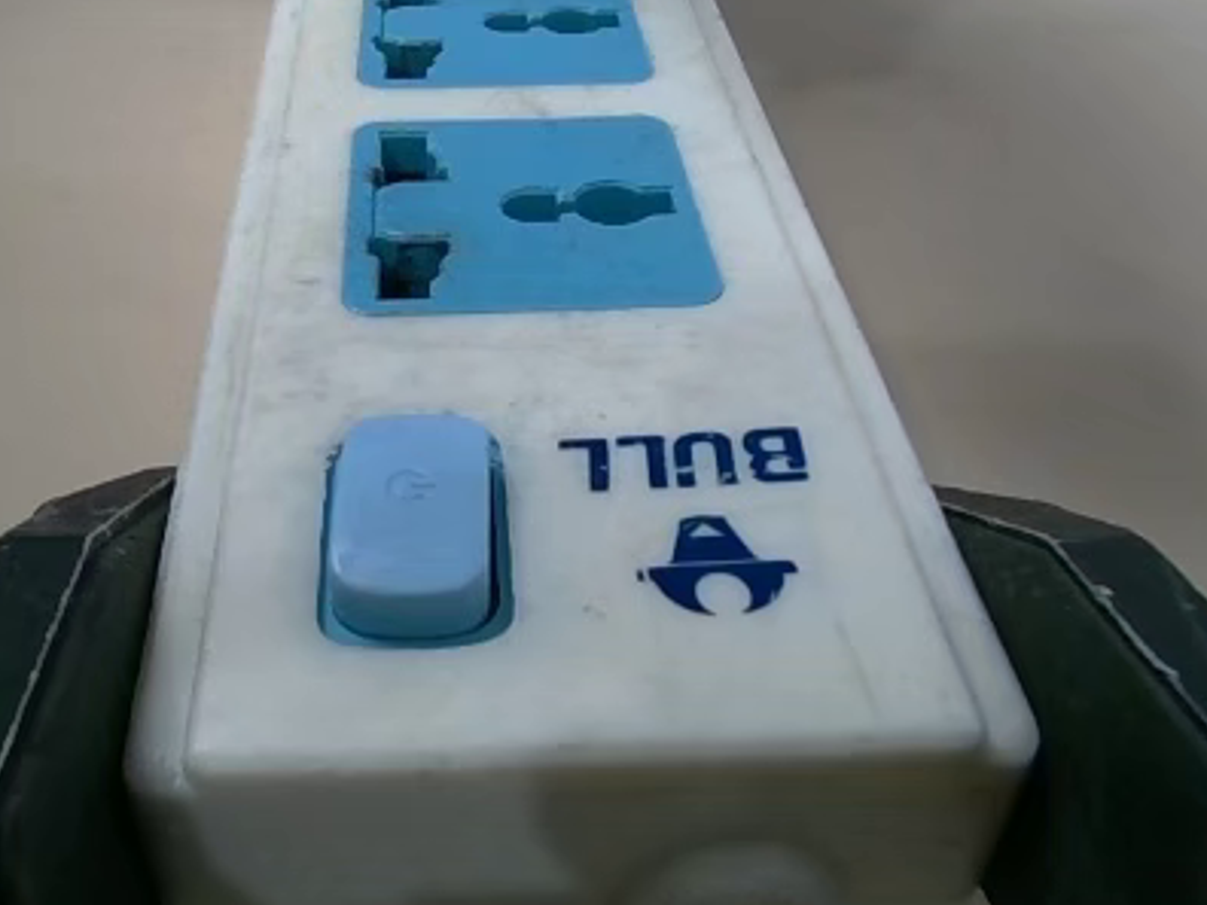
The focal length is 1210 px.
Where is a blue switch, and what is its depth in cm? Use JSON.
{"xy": [409, 516], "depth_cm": 7.5}
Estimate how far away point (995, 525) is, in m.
0.08
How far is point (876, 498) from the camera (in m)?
0.08
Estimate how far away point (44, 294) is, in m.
0.15
